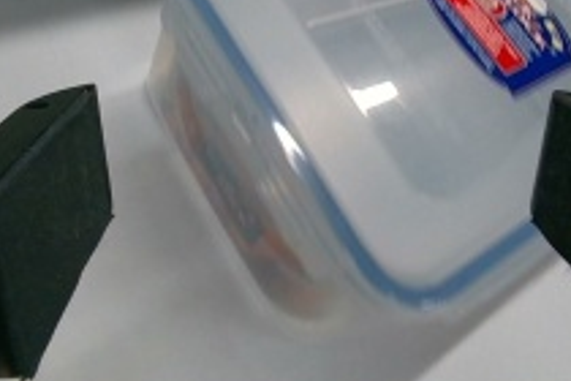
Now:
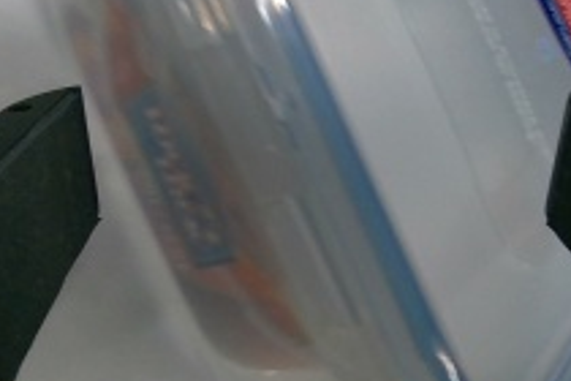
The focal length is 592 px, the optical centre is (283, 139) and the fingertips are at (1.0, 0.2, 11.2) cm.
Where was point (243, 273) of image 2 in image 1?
[270, 237]
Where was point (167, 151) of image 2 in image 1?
[220, 172]
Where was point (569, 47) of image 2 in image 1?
[487, 66]
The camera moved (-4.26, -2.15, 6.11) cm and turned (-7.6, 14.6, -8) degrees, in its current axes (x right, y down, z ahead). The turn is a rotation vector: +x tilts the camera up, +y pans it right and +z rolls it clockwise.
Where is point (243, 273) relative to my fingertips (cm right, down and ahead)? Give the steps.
Match in image 1: (270, 237)
Lens distortion: small
With the camera's turn undone = (270, 237) rotated by (7.6, -14.6, 8) degrees = (108, 146)
Shift in x = 108 - 243 = -135 px
Pixels from centre = 108 - 283 = -175 px
Depth = (focal length · move right - pixels from centre · move ahead) / shift = (592 · (-4.26) - (-175) · 6.11) / (-135) = (-2521.92 - (-1069.25)) / (-135) = -1452.67 / (-135) = 10.8 cm
Right of the camera = (x - centre x) · depth / focal length = (243 - 283) · 10.8 / 592 = -0.7 cm
Down from the camera = (y - centre y) · depth / focal length = (273 - 139) · 10.8 / 592 = 2.4 cm
Offset = (right, down, depth) - fingertips = (-0.7, 2.4, 10.8) - (1.0, 0.2, 11.2) = (-1.7, 2.2, -0.4) cm
If I closed now, would that point be between the fingertips? no
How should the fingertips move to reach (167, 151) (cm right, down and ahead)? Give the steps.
Match in image 1: (220, 172)
Lens distortion: small
With the camera's turn undone = (220, 172) rotated by (7.6, -14.6, 8) degrees = (61, 72)
Shift in x = 61 - 167 = -106 px
Pixels from centre = 61 - 283 = -222 px
Depth = (focal length · move right - pixels from centre · move ahead) / shift = (592 · (-4.26) - (-222) · 6.11) / (-106) = (-2521.92 - (-1356.42)) / (-106) = -1165.5 / (-106) = 11.0 cm
Right of the camera = (x - centre x) · depth / focal length = (167 - 283) · 11.0 / 592 = -2.2 cm
Down from the camera = (y - centre y) · depth / focal length = (151 - 139) · 11.0 / 592 = 0.2 cm
Offset = (right, down, depth) - fingertips = (-2.2, 0.2, 11.0) - (1.0, 0.2, 11.2) = (-3.2, 0.0, -0.2) cm
If I closed now, would that point be between the fingertips? maybe
